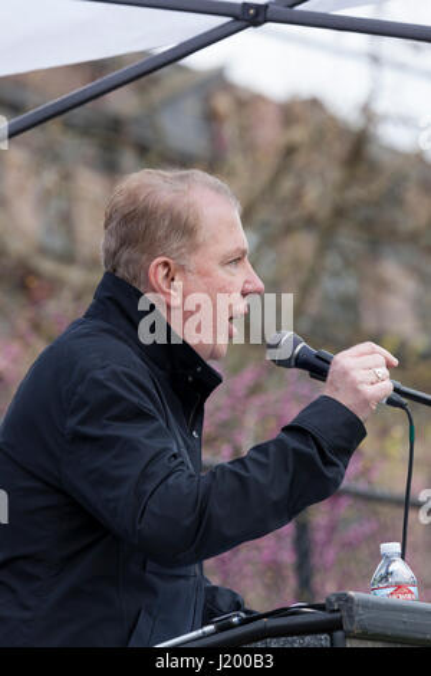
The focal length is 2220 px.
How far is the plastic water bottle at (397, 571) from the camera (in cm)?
498.8
